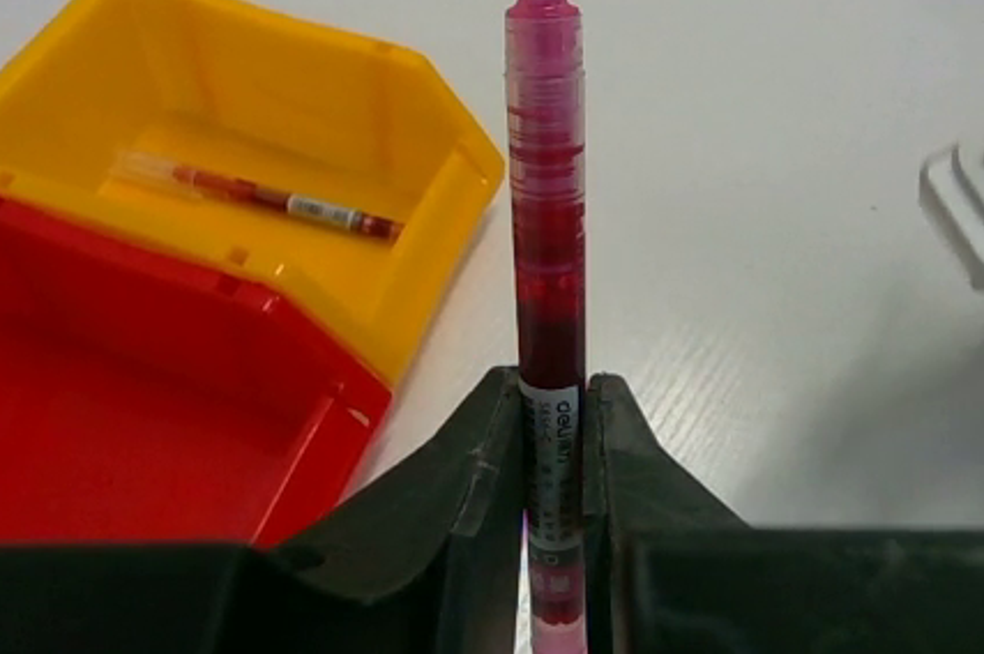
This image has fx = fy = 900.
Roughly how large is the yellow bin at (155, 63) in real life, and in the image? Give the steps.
Actual size: about 18.2 cm
Edges: (28, 44), (465, 248)
Apparent size = sqrt((465 - 28)^2 + (248 - 44)^2) = 482 px
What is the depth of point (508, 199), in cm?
42.6
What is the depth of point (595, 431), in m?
0.115
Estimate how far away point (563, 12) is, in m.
0.106
